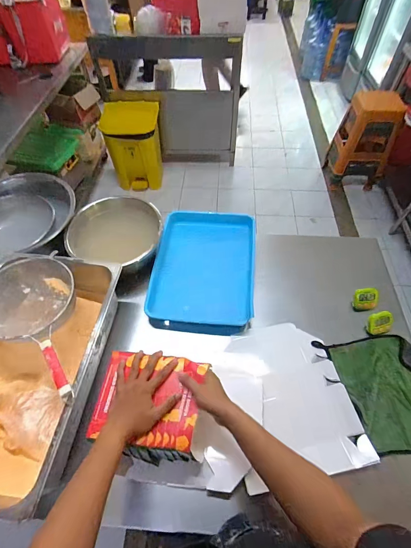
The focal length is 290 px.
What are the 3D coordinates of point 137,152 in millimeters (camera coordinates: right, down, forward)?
(-508, -912, 2167)

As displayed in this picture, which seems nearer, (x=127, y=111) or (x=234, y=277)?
(x=234, y=277)

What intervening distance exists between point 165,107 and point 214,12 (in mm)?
714

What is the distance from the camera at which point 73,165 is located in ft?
6.571

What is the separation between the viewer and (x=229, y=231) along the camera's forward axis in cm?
96.8

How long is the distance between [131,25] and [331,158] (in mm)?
1746

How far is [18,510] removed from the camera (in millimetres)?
466

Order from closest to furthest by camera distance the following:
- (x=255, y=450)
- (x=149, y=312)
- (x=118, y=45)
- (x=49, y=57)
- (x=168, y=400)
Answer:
1. (x=255, y=450)
2. (x=168, y=400)
3. (x=149, y=312)
4. (x=49, y=57)
5. (x=118, y=45)

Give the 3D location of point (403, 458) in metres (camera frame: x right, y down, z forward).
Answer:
(0.418, 0.388, 0.609)

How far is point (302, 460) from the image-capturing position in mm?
456

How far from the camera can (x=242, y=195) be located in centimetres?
239.0

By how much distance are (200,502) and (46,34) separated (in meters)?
2.383

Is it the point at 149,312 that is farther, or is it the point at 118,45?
the point at 118,45

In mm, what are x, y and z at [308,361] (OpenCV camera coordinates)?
(262, 223, 740)

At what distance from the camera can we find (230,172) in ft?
8.273

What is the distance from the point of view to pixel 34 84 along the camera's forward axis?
183.4cm

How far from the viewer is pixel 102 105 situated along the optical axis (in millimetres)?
2113

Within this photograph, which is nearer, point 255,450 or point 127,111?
point 255,450

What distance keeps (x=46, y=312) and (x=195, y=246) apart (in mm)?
478

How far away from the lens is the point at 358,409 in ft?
2.203

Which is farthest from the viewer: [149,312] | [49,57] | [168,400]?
[49,57]

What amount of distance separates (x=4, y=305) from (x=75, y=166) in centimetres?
156.1

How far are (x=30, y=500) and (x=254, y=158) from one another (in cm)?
278.7
